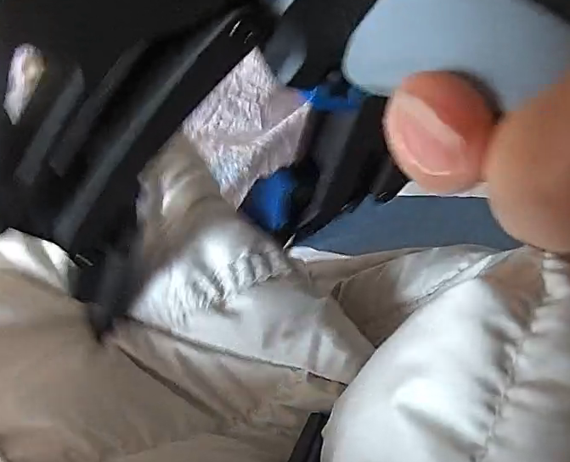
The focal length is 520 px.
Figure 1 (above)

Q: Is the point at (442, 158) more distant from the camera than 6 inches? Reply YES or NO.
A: NO
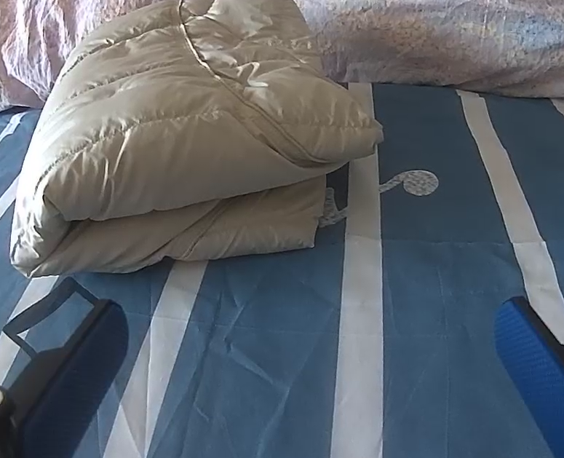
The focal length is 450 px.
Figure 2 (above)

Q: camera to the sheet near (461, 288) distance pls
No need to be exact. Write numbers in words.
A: Eleven inches
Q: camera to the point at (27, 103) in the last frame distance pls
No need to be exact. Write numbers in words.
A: Twenty-four inches
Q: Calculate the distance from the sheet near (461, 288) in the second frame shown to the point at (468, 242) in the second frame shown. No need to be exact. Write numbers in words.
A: Two inches
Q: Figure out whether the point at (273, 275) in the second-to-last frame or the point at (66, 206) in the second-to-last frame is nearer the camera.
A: The point at (66, 206) in the second-to-last frame
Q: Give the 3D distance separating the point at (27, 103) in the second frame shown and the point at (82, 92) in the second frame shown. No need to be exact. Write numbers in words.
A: Fourteen inches
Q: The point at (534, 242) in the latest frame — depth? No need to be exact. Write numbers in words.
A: Twelve inches
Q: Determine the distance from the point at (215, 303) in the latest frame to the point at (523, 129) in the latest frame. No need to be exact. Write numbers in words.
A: Fourteen inches
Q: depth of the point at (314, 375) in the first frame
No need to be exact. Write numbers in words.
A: Five inches
